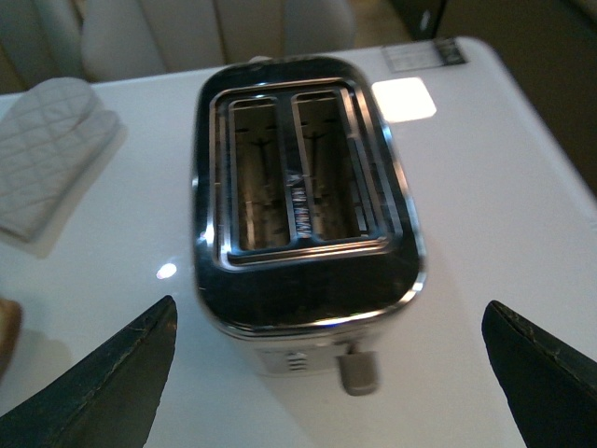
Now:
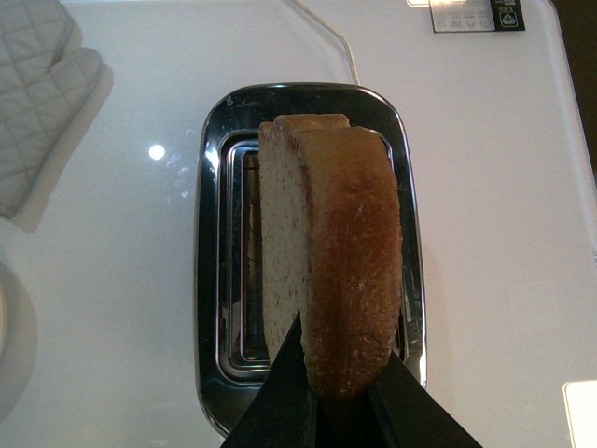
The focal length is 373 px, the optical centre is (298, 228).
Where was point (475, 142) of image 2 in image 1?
[447, 144]
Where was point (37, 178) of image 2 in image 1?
[56, 212]
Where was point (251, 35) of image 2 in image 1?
hidden
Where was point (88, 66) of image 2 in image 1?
[106, 121]
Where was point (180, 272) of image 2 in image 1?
[185, 278]
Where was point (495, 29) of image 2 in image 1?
[443, 64]
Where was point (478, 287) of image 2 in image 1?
[482, 262]
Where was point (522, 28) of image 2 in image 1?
[466, 61]
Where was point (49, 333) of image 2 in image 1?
[53, 348]
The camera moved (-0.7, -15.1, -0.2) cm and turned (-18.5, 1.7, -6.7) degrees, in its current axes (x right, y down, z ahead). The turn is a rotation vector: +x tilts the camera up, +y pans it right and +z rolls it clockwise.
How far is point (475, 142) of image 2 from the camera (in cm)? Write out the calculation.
Match in image 1: (447, 144)
Lens distortion: small
Corrected for the turn = (447, 144) rotated by (18.5, -1.7, 6.7) degrees = (470, 26)
Parallax in y = 26 - 142 = -116 px
Pixels from centre = 26 - 228 = -202 px
Depth = (focal length * move down - pixels from centre * move ahead) / parallax = (373 * (-15.1) - (-202) * (-0.2)) / (-116) = (-5632.3 - 40.4) / (-116) = -5672.7 / (-116) = 48.9 cm
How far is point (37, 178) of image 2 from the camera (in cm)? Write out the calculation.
Match in image 1: (56, 212)
Lens distortion: small
Corrected for the turn = (56, 212) rotated by (18.5, -1.7, 6.7) degrees = (30, 50)
Parallax in y = 50 - 178 = -128 px
Pixels from centre = 50 - 228 = -178 px
Depth = (focal length * move down - pixels from centre * move ahead) / parallax = (373 * (-15.1) - (-178) * (-0.2)) / (-128) = (-5632.3 - 35.6) / (-128) = -5667.9 / (-128) = 44.3 cm
